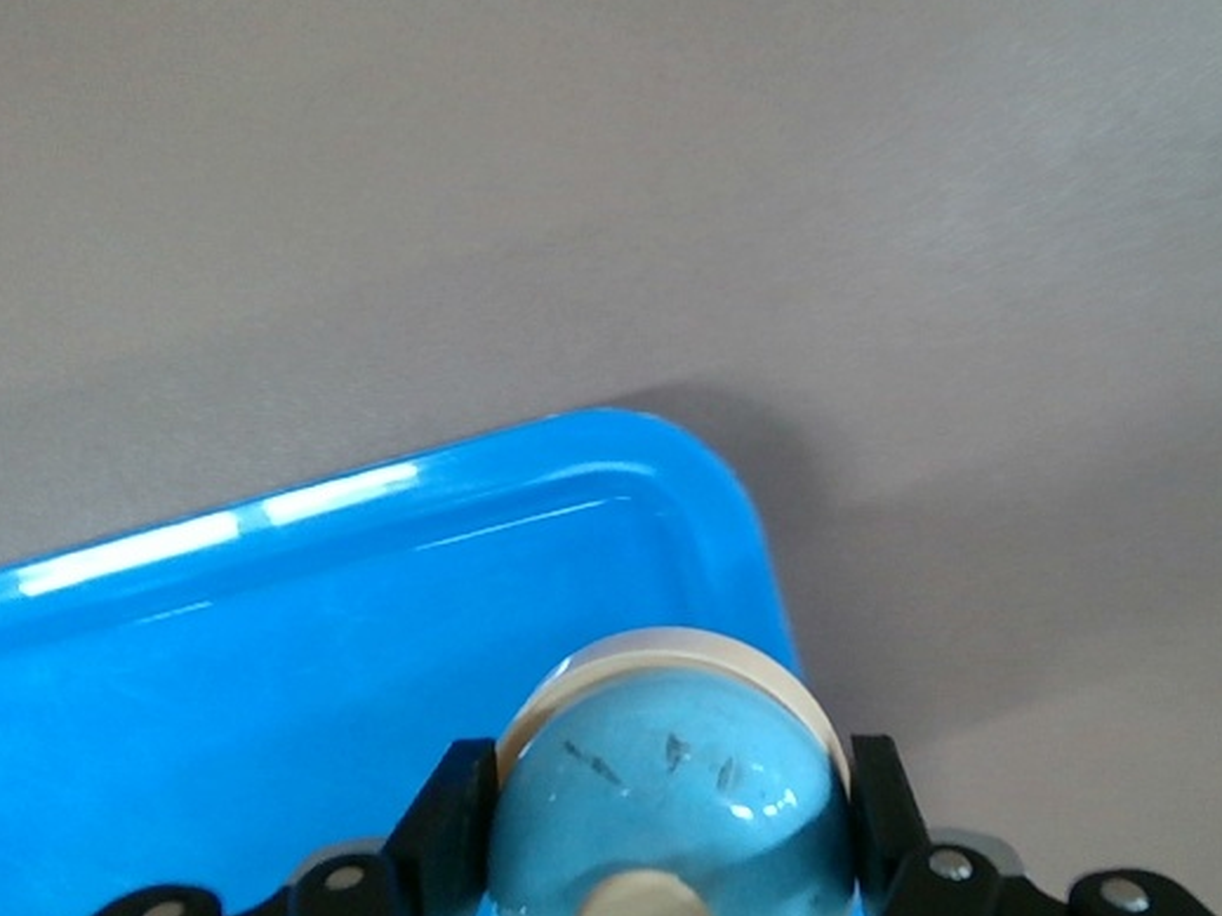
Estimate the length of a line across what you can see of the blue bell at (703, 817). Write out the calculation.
Actual span ≈ 5.4 cm
Edges: (495, 817), (848, 817)
Span in pixels = 848 - 495 = 353 px
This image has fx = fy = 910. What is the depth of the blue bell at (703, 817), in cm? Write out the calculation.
Depth = focal length × actual span / span in pixels = 910 × 5.4 / 353 = 13.9 cm
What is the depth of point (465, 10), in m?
0.229
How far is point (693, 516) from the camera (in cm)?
20.6
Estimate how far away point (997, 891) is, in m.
0.109
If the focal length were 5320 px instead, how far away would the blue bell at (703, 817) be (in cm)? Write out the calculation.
Depth = focal length × actual span / span in pixels = 5320 × 5.4 / 353 = 81.4 cm
